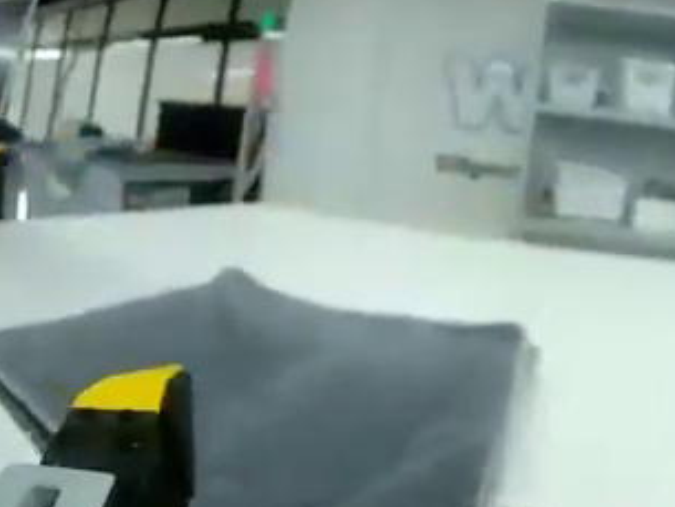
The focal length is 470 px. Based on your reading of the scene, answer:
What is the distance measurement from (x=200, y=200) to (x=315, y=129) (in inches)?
33.69

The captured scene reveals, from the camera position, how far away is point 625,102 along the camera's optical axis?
1.725m

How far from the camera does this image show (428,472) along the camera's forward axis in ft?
0.711

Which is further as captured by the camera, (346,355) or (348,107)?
(348,107)

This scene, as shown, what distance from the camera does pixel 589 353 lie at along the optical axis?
0.424 meters

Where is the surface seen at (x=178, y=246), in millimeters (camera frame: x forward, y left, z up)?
(723, 256, 2)

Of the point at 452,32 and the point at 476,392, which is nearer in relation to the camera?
the point at 476,392

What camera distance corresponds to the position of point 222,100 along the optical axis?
12.820ft

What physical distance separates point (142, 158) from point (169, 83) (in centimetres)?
200.9

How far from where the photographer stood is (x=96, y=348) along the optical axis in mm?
333

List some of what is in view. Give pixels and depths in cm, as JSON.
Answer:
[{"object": "towel", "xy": [277, 448], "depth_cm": 25.7}]

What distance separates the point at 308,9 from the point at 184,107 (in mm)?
1573

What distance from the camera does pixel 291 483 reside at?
22.7 cm

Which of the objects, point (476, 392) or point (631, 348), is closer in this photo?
point (476, 392)

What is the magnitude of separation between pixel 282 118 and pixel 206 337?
2752 mm

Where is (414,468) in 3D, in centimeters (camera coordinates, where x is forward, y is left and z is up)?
(22.9, -3.4, -11.4)

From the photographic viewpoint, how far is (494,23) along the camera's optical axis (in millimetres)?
2489

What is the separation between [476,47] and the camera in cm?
255.6
